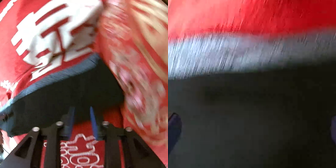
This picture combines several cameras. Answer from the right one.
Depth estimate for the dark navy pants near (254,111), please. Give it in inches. 7.2 inches or so.
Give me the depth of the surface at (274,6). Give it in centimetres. 20.4 centimetres from the camera.
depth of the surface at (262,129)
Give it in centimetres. The depth is 18.0 centimetres.
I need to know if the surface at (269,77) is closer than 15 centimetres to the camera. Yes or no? No
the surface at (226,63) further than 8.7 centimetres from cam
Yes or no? Yes
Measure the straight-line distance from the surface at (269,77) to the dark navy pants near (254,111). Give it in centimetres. Estimated: 3.7 centimetres.
